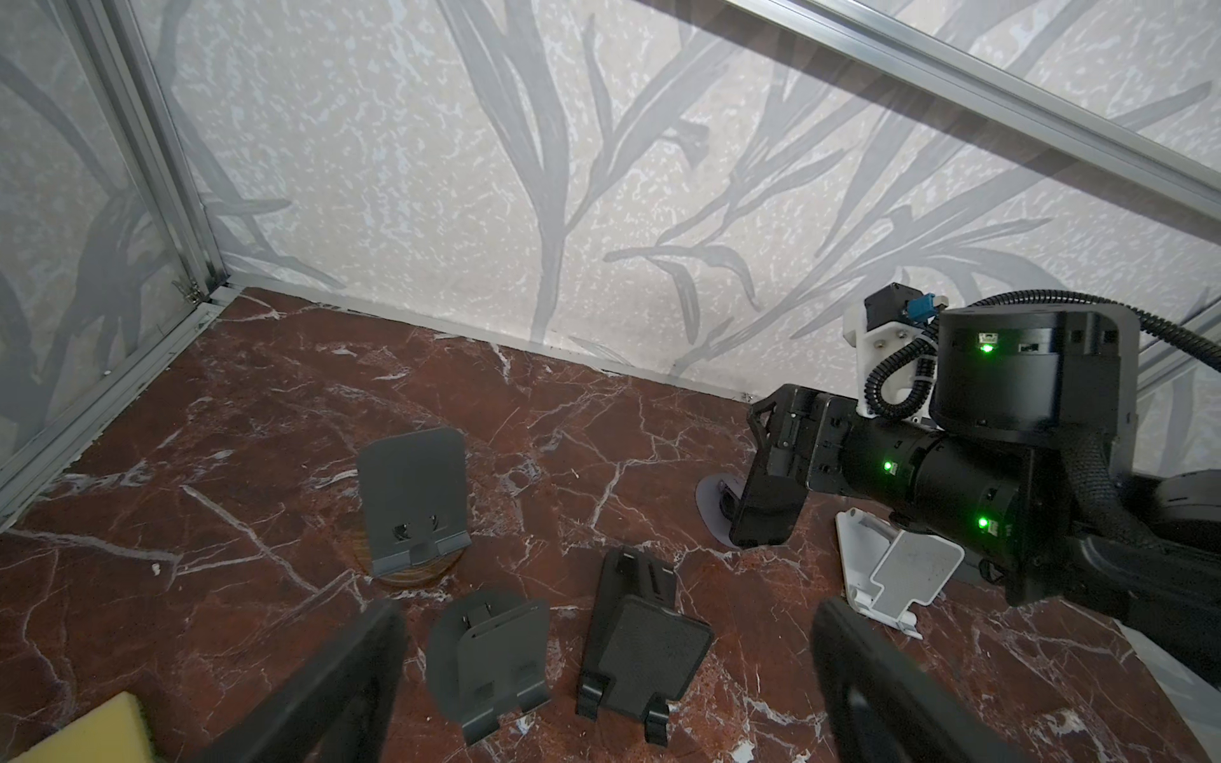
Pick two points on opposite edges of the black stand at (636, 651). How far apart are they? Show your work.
Real size: about 12.1 cm
Endpoints: (613, 710), (671, 567)
Apparent size = sqrt((671 - 613)^2 + (710 - 567)^2) = 154 px
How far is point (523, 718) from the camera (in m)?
0.308
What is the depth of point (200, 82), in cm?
39.1
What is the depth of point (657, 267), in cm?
51.9
